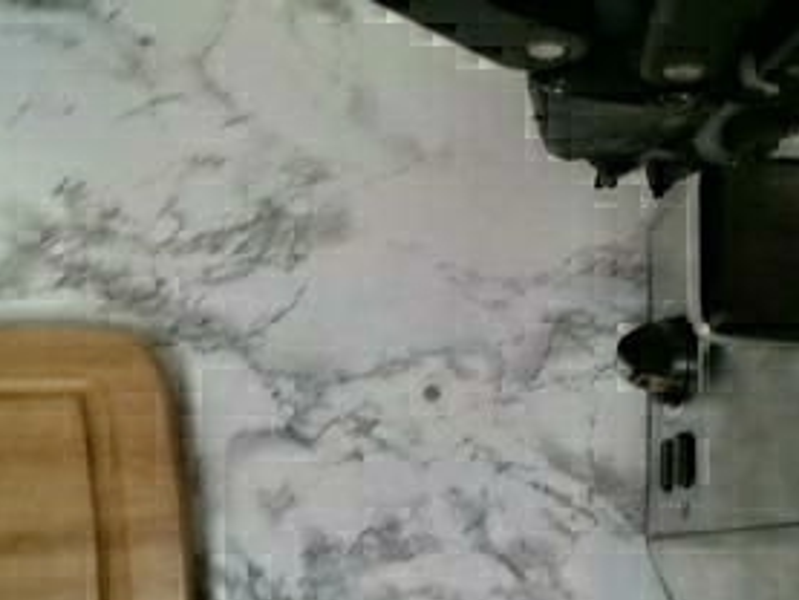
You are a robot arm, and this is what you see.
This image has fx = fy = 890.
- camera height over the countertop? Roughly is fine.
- 32 cm
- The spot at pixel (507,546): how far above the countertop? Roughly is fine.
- 0 cm
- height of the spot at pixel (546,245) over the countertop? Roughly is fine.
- 0 cm
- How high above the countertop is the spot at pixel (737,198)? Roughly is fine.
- 16 cm
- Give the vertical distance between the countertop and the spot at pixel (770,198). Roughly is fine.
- 16 cm
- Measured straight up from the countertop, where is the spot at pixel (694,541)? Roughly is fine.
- 7 cm
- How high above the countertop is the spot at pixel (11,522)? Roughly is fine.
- 2 cm
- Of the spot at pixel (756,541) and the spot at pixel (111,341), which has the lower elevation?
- the spot at pixel (111,341)
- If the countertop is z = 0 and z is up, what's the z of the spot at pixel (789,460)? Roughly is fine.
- 13 cm
